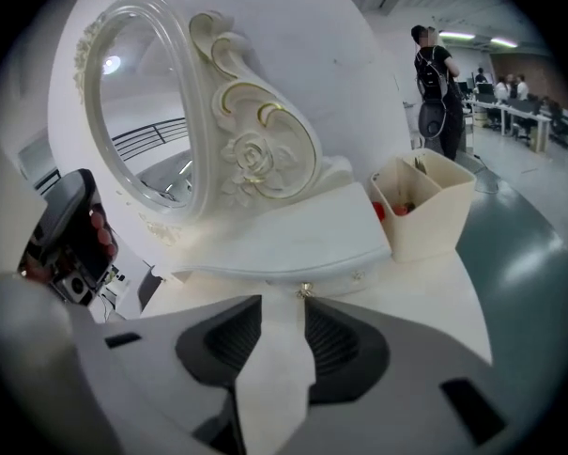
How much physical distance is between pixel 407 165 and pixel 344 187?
99 millimetres

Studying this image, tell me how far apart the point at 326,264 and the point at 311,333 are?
5.9cm

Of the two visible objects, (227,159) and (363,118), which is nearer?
(363,118)

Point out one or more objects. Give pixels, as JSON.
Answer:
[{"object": "drawer", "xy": [339, 279]}]

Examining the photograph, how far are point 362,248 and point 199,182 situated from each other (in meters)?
0.281

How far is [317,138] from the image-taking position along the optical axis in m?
0.176

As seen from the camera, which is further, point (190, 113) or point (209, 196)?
point (209, 196)

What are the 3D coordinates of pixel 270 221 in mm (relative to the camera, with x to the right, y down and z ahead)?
(-22, -10, 232)

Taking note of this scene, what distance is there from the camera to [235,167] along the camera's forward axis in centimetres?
21.6

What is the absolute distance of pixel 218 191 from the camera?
25.7cm

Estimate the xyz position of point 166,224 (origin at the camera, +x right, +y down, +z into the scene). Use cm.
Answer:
(-36.4, -1.0, 37.1)

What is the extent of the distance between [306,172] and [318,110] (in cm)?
9.1

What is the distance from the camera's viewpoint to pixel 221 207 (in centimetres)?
28.8

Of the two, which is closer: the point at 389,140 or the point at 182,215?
the point at 389,140

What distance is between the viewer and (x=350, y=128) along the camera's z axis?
0.168 metres

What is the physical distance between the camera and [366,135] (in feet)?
0.556

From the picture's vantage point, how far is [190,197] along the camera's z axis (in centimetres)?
27.9

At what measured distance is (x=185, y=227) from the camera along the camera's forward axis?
0.399 m
